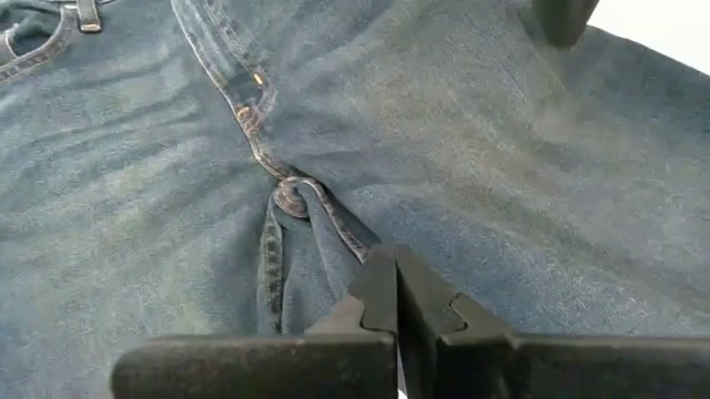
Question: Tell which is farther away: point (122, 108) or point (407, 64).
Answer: In this photo, of point (122, 108) and point (407, 64), the more distant one is point (122, 108).

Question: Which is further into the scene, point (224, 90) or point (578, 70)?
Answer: Of point (224, 90) and point (578, 70), the camera is farther from point (224, 90).

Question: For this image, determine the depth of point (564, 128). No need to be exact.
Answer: From the viewpoint of this photo, point (564, 128) is 224 millimetres away.

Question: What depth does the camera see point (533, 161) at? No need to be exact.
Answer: The z-distance from the camera to point (533, 161) is 223 millimetres.

